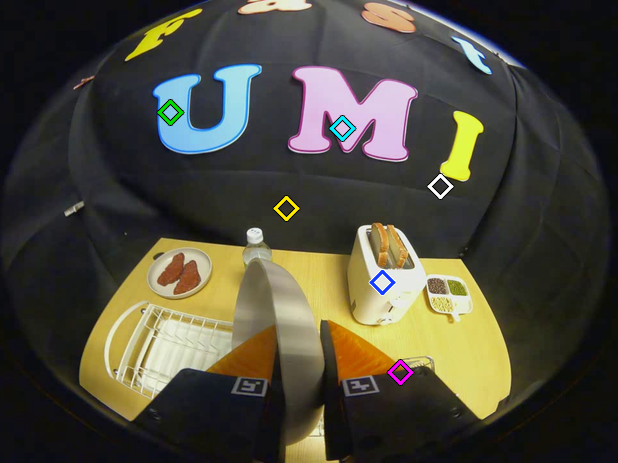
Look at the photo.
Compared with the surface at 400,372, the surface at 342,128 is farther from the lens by 43.1 centimetres.
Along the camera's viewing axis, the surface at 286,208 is 63.4 centimetres out.
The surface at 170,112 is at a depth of 40.3 centimetres.
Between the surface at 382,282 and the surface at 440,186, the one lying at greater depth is the surface at 440,186.
